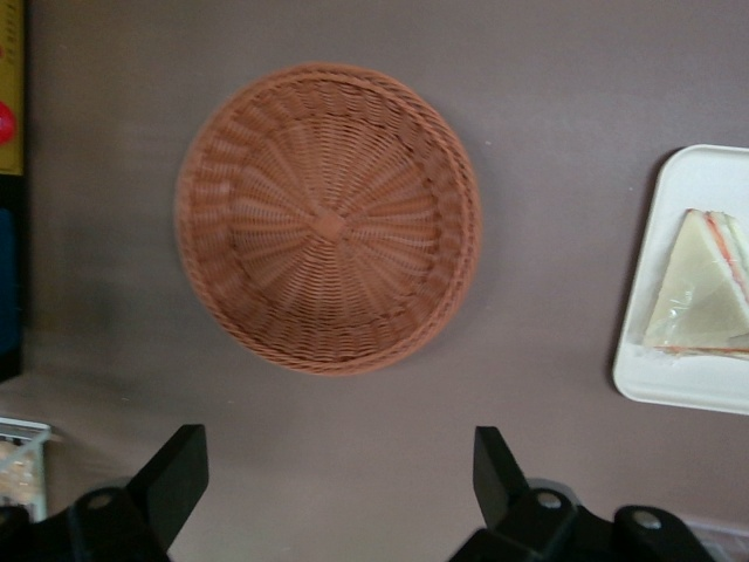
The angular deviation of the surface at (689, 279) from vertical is 88°.
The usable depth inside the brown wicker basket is 4.5 centimetres.
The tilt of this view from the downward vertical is 13°.
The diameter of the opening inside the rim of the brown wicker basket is 27.5 centimetres.
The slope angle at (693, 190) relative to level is 2°.
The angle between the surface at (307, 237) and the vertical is 90°.
